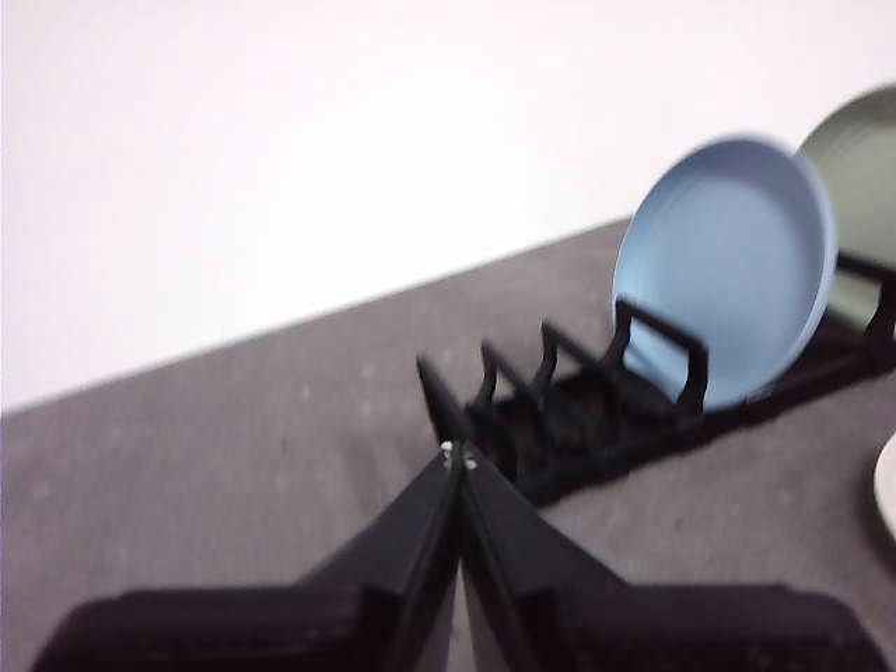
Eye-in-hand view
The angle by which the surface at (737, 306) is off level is 61 deg.
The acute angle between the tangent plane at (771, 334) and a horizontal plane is 66 deg.
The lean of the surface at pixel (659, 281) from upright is 32 deg.
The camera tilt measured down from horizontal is 25 deg.
